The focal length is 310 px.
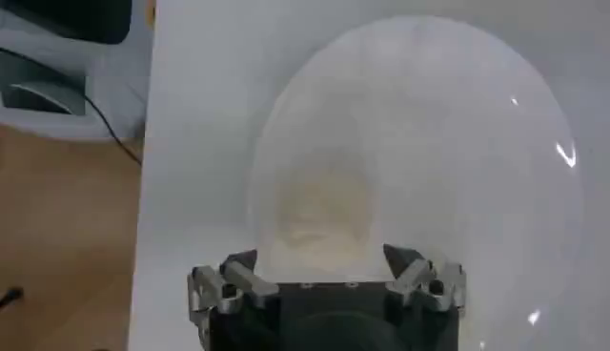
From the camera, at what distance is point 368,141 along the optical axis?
275 millimetres

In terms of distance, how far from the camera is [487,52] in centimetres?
27.5

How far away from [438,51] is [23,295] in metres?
1.229

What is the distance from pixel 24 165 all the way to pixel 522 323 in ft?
3.997

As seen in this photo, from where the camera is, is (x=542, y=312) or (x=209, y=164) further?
(x=542, y=312)

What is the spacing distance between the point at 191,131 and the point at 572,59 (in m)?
0.381

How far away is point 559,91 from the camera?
1.024ft

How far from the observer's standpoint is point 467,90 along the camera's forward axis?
0.934 feet

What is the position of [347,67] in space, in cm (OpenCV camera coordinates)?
(3.4, -9.4, 25.9)

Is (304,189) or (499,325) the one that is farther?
(499,325)

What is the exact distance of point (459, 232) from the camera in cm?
29.2

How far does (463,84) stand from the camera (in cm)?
28.3

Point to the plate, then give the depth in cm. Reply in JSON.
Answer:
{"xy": [497, 143], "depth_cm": 29.5}

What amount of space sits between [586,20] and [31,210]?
1.275 metres

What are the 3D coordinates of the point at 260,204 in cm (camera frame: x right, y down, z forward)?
(-3.7, 2.0, 25.1)

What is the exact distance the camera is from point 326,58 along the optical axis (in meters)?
0.252

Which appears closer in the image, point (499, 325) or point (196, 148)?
point (196, 148)

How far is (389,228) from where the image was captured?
11.02 inches
